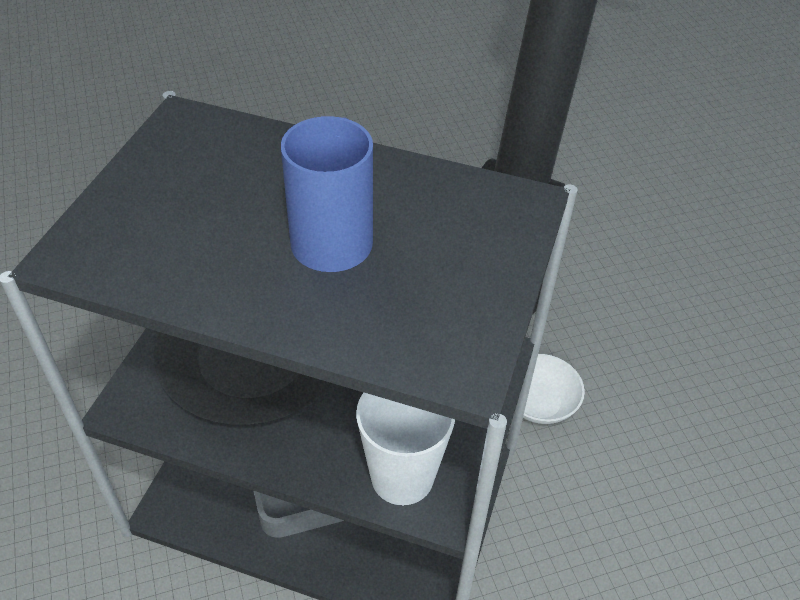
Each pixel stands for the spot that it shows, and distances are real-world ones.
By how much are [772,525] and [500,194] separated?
61.5 cm

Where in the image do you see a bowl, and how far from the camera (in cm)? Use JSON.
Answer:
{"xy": [553, 391], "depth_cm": 121.0}

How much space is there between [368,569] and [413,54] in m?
1.12

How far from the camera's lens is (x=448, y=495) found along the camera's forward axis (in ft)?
2.74

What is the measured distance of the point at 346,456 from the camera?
86.2cm

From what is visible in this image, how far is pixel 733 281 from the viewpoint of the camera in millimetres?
1366

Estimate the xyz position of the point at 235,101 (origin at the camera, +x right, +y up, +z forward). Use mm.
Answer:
(-317, 383, 1648)

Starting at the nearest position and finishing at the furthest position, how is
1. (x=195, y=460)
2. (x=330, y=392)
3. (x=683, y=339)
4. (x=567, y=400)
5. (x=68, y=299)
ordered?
(x=68, y=299)
(x=195, y=460)
(x=330, y=392)
(x=567, y=400)
(x=683, y=339)

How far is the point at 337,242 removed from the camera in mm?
696

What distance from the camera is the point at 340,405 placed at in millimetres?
902

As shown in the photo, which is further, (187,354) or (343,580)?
(343,580)

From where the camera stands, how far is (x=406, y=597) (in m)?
1.00

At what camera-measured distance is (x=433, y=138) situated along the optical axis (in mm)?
1588

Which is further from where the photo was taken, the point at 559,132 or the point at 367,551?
the point at 559,132

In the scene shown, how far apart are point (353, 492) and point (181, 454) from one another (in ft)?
0.59

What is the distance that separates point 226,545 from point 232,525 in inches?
1.04

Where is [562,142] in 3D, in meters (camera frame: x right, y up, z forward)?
(0.302, 0.293, 1.590)

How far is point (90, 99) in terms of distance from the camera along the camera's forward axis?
164.1cm
